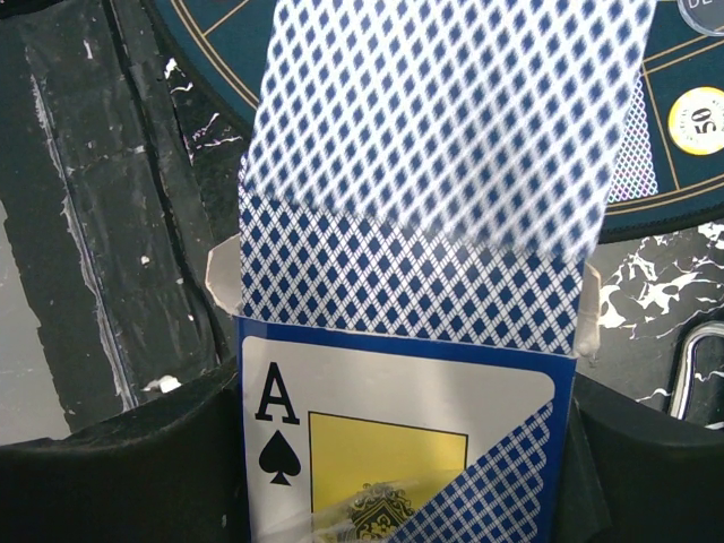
| real distance the point at (257,141) to the point at (541,393) | 66 mm |
| distance between the point at (324,453) and the point at (31,190) | 368 mm |
| farther item, the point at (468,175) vs the point at (31,190) | the point at (31,190) |
| camera depth of the point at (401,296) | 86 mm |
| the point at (6,322) range from camera | 380 mm |
| the point at (257,141) distance to camera | 89 mm |
| the point at (324,453) depth estimate | 96 mm |
| the point at (541,393) depth from viewpoint | 81 mm |
